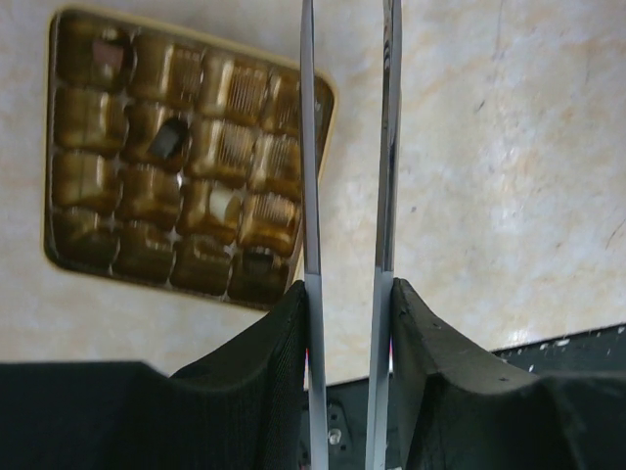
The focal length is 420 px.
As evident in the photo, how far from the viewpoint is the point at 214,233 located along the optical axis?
13.34 inches

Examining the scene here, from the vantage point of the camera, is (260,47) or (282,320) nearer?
(282,320)

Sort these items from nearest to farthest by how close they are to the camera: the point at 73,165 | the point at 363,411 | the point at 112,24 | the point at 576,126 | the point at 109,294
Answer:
the point at 112,24 → the point at 73,165 → the point at 576,126 → the point at 109,294 → the point at 363,411

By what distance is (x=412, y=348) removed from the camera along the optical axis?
8.8 centimetres

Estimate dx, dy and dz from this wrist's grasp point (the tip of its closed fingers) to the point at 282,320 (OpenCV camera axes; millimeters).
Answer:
(-21, 2, -44)

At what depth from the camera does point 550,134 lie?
32.7 cm

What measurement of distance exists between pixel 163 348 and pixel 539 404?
413mm

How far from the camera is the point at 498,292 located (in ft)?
1.229

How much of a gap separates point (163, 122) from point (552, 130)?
29.8 centimetres

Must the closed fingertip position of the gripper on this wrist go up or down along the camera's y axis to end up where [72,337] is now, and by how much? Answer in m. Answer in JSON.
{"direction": "down", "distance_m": 0.075}

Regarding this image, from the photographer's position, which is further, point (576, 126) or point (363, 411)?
point (363, 411)

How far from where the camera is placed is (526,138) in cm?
32.9

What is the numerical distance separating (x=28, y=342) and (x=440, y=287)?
38.2 cm

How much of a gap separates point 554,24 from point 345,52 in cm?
15.9

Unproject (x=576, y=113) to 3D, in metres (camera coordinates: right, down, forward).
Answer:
(0.212, -0.098, 0.320)

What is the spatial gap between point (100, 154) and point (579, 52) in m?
0.361

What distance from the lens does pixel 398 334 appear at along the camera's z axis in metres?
0.108

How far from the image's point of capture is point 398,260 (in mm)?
368

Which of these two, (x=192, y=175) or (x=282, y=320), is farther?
(x=192, y=175)

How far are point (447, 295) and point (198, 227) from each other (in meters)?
0.224

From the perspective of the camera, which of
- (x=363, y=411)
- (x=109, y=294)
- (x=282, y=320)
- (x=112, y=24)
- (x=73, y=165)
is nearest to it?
(x=282, y=320)

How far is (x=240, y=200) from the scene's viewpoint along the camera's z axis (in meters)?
0.326

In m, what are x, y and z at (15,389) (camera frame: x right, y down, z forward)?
(-0.023, 0.012, 0.035)

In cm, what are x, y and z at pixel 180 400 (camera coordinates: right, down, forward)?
(-1.2, 1.5, 4.0)

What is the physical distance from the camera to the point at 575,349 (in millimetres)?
390

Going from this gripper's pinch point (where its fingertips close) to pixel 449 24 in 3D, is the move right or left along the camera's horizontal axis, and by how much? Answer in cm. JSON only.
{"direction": "right", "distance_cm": 8.8}

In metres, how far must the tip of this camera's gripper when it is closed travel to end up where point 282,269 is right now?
0.203
